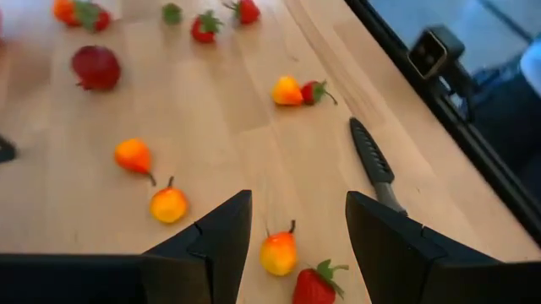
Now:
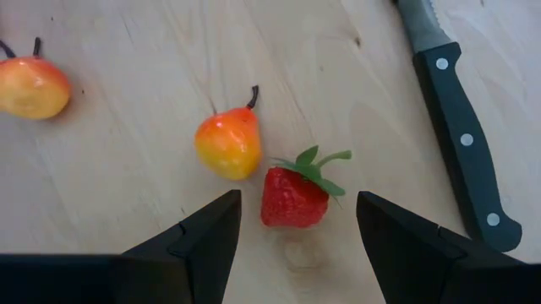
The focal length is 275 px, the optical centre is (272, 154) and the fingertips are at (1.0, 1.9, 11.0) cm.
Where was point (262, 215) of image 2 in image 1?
[294, 301]
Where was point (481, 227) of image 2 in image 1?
out of view
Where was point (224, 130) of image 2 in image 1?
[277, 244]
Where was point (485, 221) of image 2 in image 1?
out of view
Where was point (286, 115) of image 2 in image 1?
[310, 239]
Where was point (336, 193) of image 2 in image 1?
[341, 289]
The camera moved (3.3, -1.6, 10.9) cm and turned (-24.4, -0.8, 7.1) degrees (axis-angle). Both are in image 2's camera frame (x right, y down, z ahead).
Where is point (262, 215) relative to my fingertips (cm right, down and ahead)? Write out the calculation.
Same point in image 1: (294, 301)
Lens distortion: small
Corrected for the turn = (294, 301) rotated by (24.4, 0.8, -7.1) degrees = (304, 169)
Parallax in y = 169 − 215 = -46 px
Pixels from centre = 169 − 154 = 15 px
Depth = (focal length × move down − pixels from centre × move ahead) ÷ parallax = (275 × (-1.6) − 15 × 10.9) ÷ (-46) = (-440 − 163.5) ÷ (-46) = -603.5 ÷ (-46) = 13.1 cm
Right of the camera = (x − centre x) × depth ÷ focal length = (262 − 272) × 13.1 ÷ 275 = -0.5 cm
Down from the camera = (y − centre y) × depth ÷ focal length = (215 − 154) × 13.1 ÷ 275 = 2.9 cm
From the fingertips = (right, down, depth) − fingertips = (-0.5, 2.9, 13.1) − (1.0, 1.9, 11.0) = (-1.5, 1.0, 2.1) cm
Between the fingers? no
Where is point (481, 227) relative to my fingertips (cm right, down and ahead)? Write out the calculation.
Same point in image 1: out of view, so can't triangulate
Estimated depth ≈ 12.8 cm
Right of the camera ≈ 9.9 cm
Down from the camera ≈ 3.4 cm
From the fingertips = (right, down, depth) − fingertips = (9.9, 3.4, 12.8) − (1.0, 1.9, 11.0) = (8.9, 1.5, 1.8) cm
Between the fingers? no
